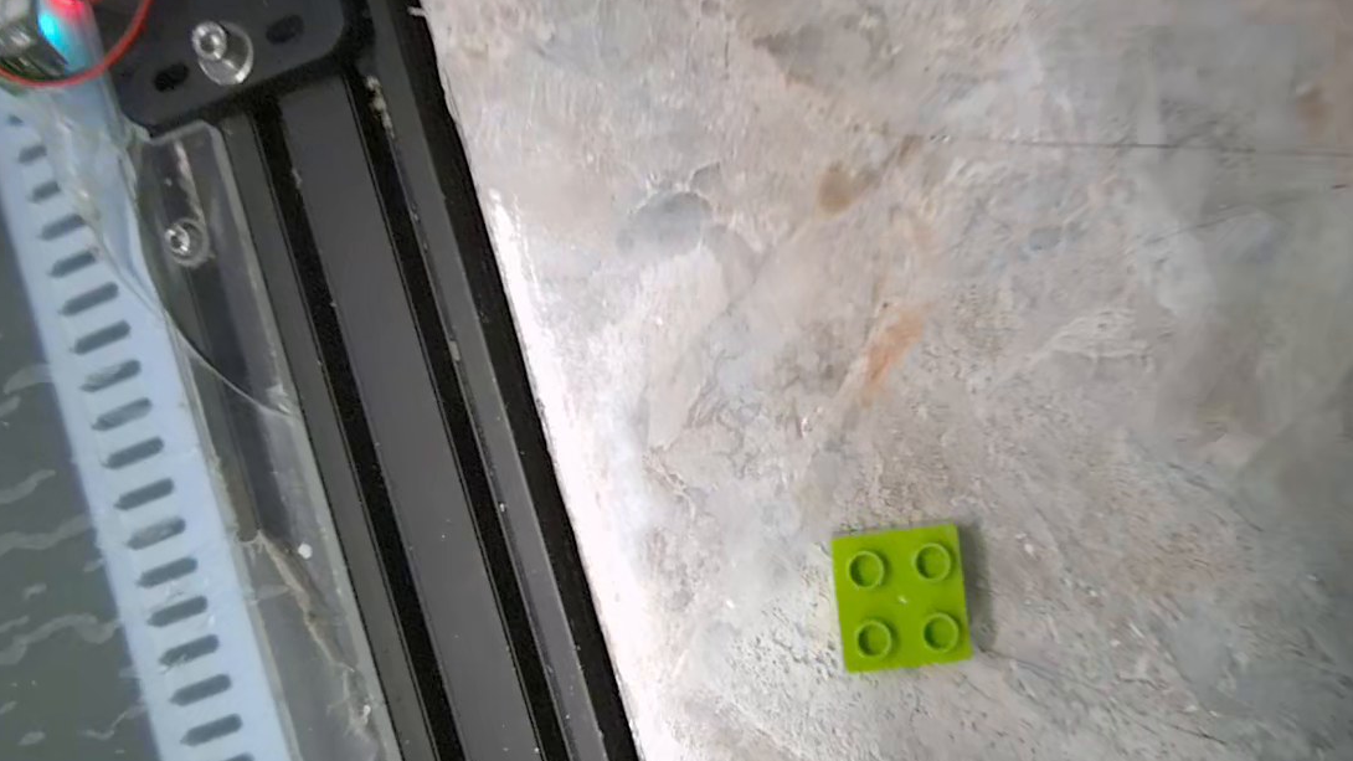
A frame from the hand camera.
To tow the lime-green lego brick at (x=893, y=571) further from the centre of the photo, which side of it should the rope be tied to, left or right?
Right.
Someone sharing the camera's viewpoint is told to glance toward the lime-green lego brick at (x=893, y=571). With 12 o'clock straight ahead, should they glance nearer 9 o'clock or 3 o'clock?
3 o'clock.
